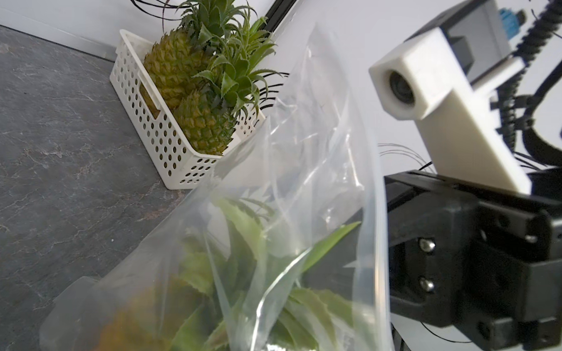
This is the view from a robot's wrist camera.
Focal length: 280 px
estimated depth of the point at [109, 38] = 517 mm
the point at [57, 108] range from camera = 339 mm
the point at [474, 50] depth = 143 mm
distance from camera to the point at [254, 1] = 702 mm
